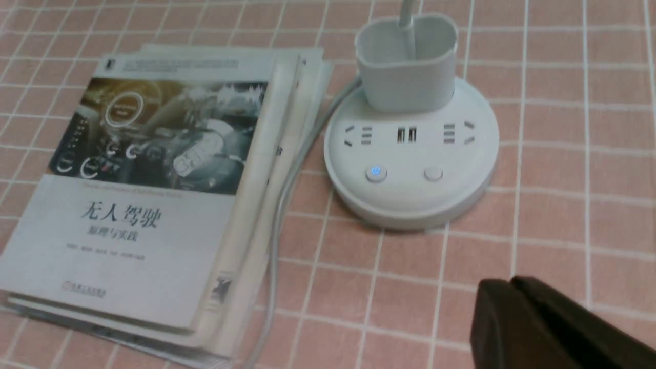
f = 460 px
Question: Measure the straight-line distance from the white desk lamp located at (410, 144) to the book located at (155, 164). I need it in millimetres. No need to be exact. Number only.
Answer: 209

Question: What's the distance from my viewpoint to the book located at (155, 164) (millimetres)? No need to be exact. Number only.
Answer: 385

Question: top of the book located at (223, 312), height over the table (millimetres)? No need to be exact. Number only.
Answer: 30

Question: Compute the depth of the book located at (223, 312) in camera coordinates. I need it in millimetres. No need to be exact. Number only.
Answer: 336

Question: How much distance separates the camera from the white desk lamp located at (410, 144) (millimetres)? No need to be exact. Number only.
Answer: 356

